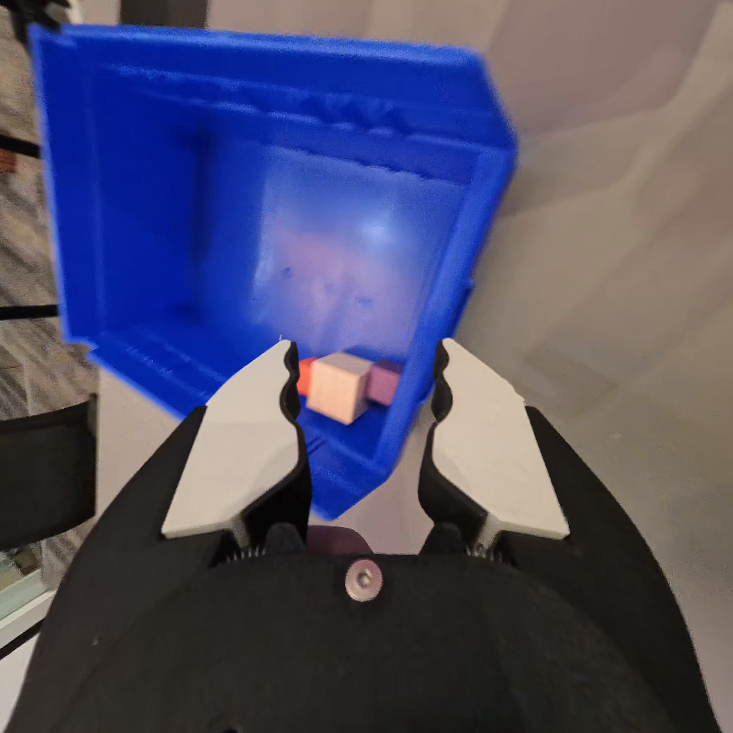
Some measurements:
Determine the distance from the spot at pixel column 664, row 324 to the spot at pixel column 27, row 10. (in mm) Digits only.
2047
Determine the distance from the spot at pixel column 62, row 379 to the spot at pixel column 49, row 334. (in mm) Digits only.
313
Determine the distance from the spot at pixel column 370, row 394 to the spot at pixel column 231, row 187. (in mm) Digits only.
222
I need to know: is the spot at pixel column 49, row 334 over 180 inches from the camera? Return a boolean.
false
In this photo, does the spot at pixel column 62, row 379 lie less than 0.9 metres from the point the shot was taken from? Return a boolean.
false
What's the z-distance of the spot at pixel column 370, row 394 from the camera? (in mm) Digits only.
230
